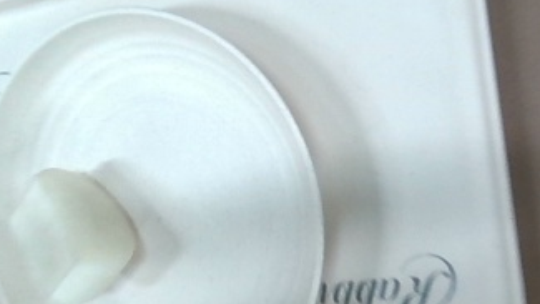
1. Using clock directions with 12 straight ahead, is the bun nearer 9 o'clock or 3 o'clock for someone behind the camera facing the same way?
9 o'clock.
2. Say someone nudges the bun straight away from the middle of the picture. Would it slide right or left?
Left.
